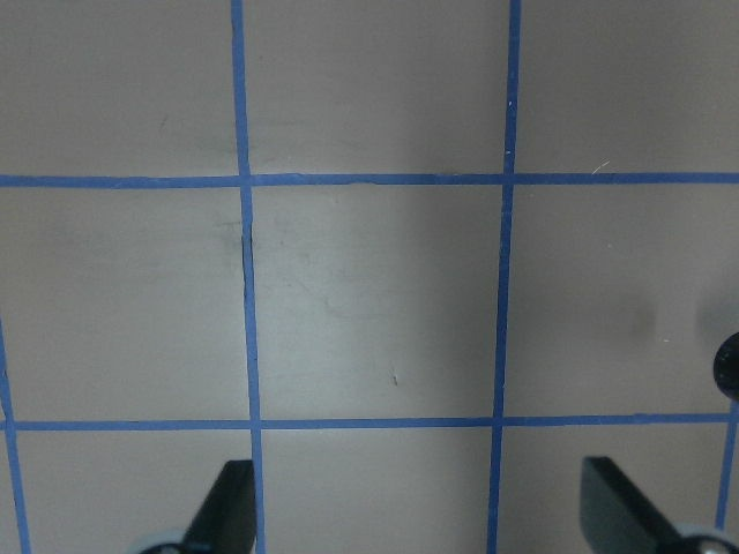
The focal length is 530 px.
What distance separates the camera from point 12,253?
1.618ft

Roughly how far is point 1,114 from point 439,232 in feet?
1.330

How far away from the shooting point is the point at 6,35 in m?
0.459

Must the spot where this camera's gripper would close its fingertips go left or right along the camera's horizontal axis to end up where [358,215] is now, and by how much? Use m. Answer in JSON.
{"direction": "left", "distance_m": 0.027}

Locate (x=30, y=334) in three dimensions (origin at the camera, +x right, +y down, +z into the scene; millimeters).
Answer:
(-328, 55, 508)

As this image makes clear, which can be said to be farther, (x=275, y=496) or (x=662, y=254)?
(x=275, y=496)

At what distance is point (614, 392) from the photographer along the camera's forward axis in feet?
1.746

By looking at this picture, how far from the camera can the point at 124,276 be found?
0.500 m

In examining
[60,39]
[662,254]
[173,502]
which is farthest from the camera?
[173,502]

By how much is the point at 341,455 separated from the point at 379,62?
37.6 cm

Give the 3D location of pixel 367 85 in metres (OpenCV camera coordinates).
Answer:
(-0.006, -0.169, 0.474)

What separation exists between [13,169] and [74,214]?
65mm

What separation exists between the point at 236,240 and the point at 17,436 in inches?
11.70

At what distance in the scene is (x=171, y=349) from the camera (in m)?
0.513

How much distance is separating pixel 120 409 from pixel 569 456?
1.481 feet

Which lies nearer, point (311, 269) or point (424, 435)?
point (311, 269)

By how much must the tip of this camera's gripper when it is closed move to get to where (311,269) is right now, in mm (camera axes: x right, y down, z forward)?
(-72, -65, 343)

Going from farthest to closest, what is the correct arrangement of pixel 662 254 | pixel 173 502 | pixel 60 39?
pixel 173 502 → pixel 662 254 → pixel 60 39

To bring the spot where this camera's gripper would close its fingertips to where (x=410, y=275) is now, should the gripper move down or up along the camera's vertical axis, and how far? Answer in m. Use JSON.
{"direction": "up", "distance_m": 0.059}

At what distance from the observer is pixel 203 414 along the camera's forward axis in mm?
526

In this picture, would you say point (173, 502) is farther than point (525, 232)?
Yes

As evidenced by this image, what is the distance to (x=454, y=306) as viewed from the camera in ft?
1.681

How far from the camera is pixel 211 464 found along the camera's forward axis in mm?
536

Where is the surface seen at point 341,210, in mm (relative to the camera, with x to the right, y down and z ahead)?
(-31, -61, 494)

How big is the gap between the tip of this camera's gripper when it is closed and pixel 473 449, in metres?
0.407

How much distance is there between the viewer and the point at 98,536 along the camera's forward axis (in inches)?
21.56

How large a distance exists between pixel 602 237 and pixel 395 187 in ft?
0.658
